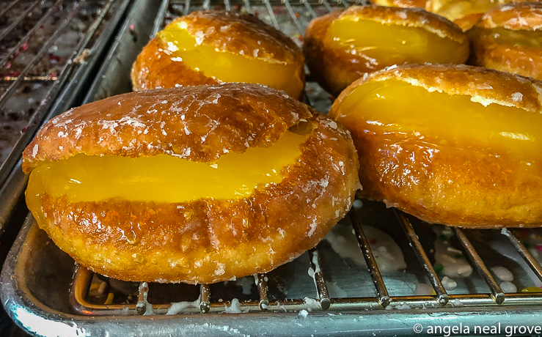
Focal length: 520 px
What size is the glazed doughnut seen at (190,183) along its longest edge, in inches? 4.1 inches.
What does the yellow lemon filling seen at (163,175) measure lengthwise, in inches? 3.4 inches.
